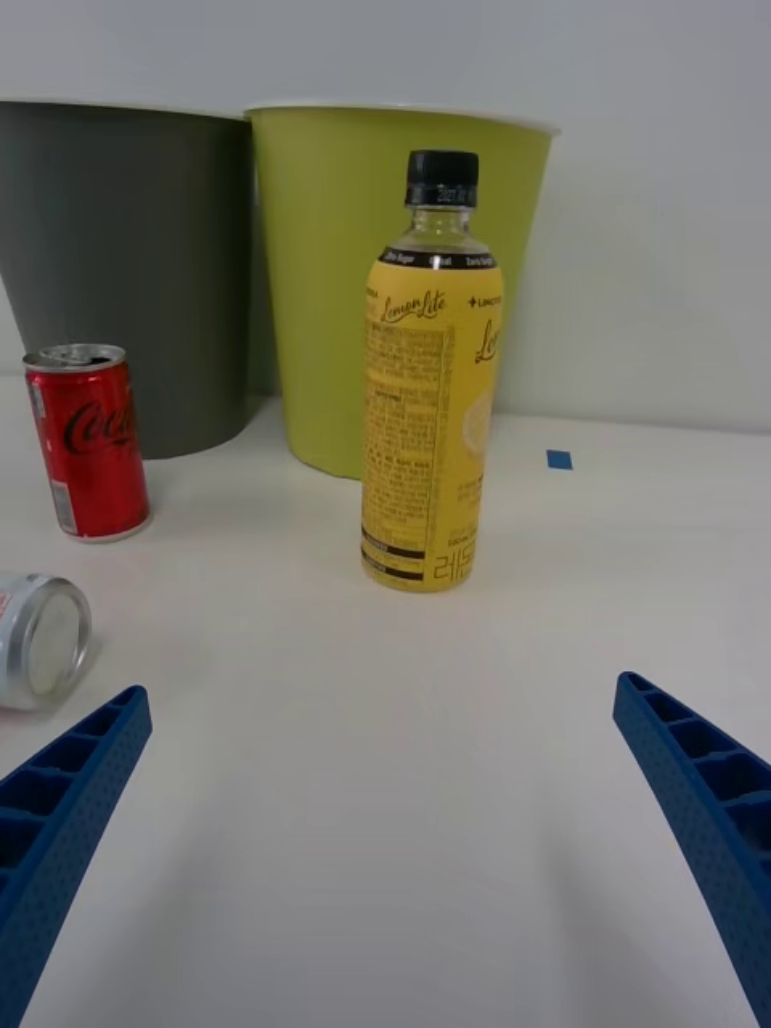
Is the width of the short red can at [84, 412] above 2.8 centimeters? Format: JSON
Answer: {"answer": true}
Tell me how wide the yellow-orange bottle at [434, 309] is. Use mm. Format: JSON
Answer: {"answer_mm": 60}
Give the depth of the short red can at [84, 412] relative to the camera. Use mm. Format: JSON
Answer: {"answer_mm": 331}
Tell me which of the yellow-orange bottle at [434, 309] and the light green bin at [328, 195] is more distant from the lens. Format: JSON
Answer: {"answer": "light green bin"}
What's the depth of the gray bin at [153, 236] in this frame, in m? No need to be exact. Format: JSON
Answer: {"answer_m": 0.40}
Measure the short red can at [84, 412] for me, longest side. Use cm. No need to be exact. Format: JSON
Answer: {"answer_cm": 11}
